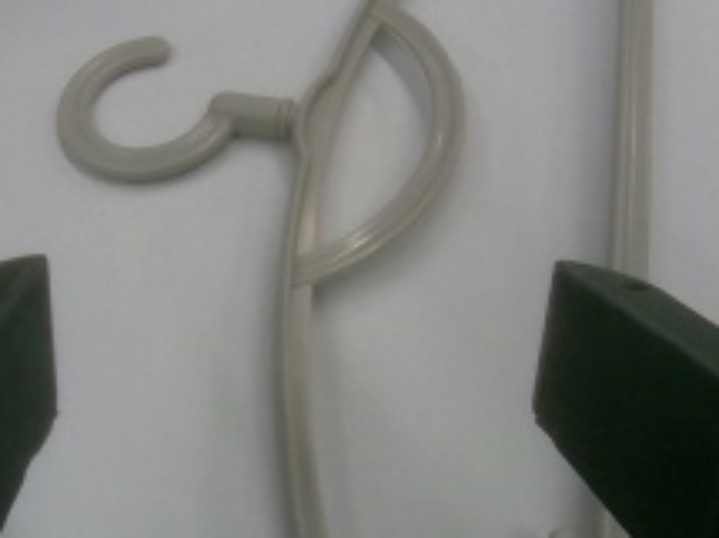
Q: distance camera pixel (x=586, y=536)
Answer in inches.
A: Roughly 7.5in from the viewpoint.
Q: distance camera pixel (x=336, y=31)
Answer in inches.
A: Roughly 10.7in from the viewpoint.
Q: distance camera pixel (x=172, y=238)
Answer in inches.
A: Roughly 8.7in from the viewpoint.
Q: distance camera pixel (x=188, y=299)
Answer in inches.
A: Roughly 8.3in from the viewpoint.
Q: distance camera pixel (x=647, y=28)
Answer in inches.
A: Roughly 10.7in from the viewpoint.
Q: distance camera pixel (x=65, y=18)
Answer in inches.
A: Roughly 10.4in from the viewpoint.
